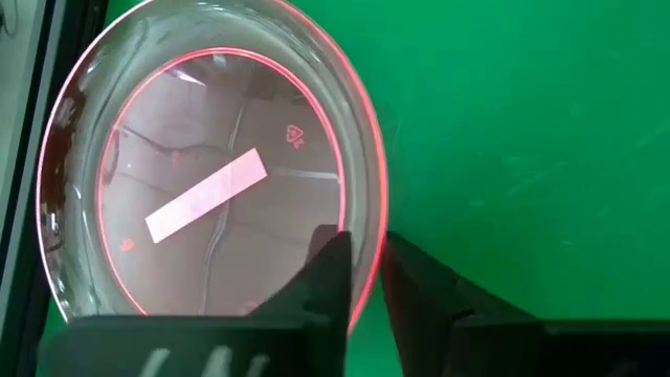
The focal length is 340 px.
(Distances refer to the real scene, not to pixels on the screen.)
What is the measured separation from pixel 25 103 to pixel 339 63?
0.500ft

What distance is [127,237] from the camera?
5.82 inches

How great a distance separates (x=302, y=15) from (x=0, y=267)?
18.3cm

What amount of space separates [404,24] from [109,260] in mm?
155

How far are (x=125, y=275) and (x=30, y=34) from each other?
11.7 centimetres

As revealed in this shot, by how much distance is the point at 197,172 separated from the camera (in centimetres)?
13.6

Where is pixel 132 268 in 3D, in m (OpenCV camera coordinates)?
(-0.089, 0.033, 0.146)

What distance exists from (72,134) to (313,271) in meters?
0.139

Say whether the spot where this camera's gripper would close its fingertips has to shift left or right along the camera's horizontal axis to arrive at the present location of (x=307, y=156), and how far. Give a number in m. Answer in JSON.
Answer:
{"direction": "left", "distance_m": 0.021}

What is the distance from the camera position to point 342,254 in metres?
0.085

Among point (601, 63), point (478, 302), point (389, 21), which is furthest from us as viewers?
point (389, 21)

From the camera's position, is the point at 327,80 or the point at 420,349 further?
the point at 327,80

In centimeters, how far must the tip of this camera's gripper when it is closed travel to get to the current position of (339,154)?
3.3

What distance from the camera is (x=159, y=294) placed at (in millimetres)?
141

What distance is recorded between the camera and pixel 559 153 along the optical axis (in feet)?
0.311

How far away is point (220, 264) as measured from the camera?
0.432 ft

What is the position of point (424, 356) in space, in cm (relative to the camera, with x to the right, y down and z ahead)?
(1.8, 3.5, 7.1)

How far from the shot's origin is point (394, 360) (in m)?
0.110

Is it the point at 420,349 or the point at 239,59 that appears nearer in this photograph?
the point at 420,349

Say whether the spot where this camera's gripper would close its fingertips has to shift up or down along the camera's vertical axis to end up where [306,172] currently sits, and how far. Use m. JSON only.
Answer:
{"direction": "up", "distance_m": 0.026}

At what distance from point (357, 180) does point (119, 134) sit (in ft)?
0.366

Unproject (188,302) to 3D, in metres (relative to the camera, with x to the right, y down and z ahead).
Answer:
(-0.060, 0.045, 0.136)

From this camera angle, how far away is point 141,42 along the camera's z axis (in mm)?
137

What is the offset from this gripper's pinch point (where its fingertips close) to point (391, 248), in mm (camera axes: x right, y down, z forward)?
(5, -3, -15)

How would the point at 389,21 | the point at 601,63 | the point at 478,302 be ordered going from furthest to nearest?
the point at 389,21 > the point at 601,63 > the point at 478,302

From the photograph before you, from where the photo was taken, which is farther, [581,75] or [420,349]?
[581,75]

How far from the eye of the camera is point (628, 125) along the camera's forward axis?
0.090 meters
